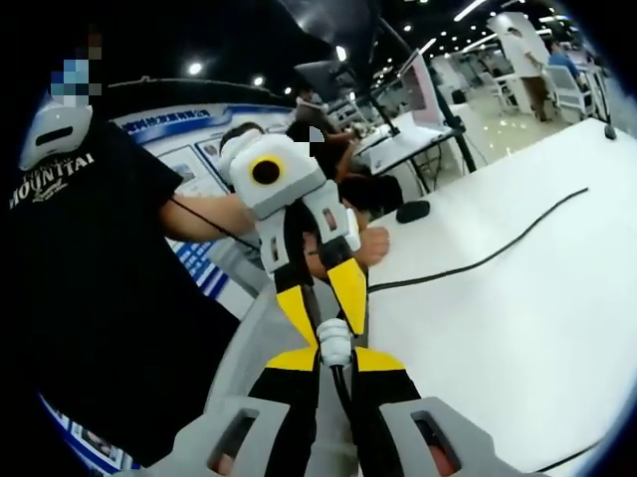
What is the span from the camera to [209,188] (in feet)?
5.854

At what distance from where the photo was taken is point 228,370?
224mm

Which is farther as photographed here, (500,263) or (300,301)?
(500,263)

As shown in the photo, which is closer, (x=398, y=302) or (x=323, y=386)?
(x=323, y=386)

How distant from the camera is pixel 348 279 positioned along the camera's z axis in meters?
0.138

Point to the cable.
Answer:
(341, 383)

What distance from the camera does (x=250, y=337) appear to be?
0.277 meters

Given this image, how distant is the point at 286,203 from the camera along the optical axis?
7.22 inches

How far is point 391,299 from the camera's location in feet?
1.202

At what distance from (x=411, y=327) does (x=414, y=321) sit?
0.011m

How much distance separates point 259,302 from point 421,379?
0.887ft

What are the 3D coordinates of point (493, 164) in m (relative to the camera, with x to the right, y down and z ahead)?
(0.489, -0.245, 0.444)

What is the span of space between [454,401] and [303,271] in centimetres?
23.4

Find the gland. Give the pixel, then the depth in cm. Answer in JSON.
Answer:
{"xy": [333, 341], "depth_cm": 11.0}

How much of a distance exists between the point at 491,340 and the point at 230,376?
34.2 centimetres

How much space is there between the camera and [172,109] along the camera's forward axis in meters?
1.599

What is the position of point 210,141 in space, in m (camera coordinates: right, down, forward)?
(-1.391, -1.251, 1.980)

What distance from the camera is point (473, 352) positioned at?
7.73 inches

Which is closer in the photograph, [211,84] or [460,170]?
[460,170]
